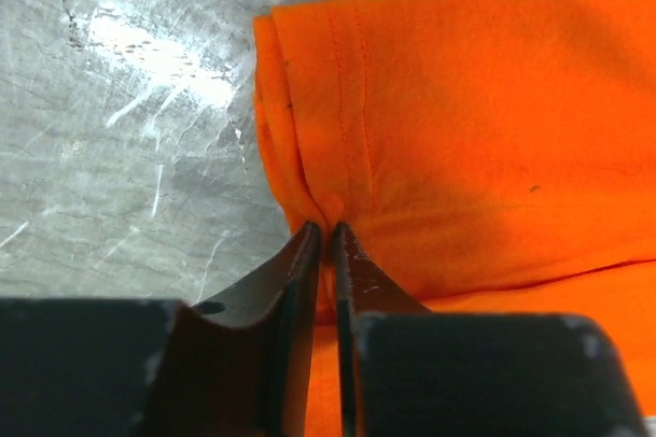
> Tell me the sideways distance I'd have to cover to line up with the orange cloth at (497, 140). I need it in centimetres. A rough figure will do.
6cm right
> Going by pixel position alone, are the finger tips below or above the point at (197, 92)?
Below
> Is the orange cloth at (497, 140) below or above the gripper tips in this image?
Above
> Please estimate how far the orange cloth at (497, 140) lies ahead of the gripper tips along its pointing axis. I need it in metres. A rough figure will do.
Roughly 0.02m
